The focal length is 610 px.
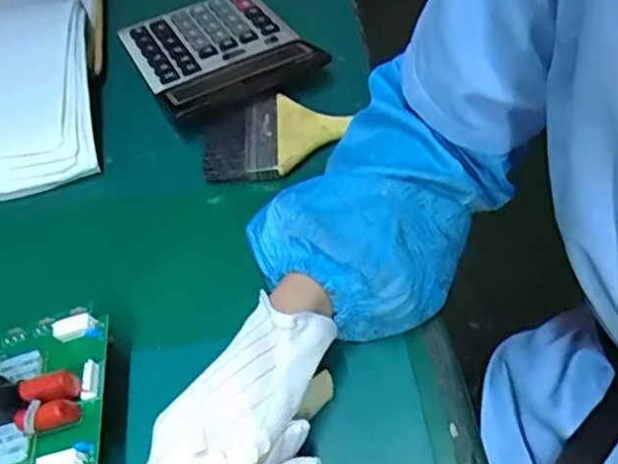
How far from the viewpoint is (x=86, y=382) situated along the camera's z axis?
1.063ft

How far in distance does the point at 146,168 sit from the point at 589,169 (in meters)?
0.34

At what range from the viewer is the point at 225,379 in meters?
0.30

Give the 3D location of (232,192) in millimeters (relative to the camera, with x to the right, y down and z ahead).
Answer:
(-60, -31, 478)

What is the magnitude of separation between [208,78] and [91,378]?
301 mm

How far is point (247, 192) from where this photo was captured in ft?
1.59

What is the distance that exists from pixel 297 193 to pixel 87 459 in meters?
0.18

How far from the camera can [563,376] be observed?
43.8 centimetres

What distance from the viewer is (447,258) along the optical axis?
1.287 ft

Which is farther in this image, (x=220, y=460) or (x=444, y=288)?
(x=444, y=288)

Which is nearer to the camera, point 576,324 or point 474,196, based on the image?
point 474,196

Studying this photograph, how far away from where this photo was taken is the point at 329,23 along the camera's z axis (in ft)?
4.18

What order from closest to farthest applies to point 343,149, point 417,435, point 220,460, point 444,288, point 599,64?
point 599,64 → point 220,460 → point 417,435 → point 444,288 → point 343,149

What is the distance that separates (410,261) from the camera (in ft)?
1.18

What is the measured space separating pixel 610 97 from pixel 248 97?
0.33 meters

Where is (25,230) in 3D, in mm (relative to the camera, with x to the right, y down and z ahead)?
(-247, -2, 526)

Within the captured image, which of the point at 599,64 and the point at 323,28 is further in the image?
the point at 323,28

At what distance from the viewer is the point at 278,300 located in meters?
0.34

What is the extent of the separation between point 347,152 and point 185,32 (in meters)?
0.26

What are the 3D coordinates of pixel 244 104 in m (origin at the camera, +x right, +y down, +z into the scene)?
(-0.054, -0.108, 0.514)

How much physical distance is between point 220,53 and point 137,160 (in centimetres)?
15.2

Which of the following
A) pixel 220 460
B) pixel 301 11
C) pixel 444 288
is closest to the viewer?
pixel 220 460

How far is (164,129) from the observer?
480mm
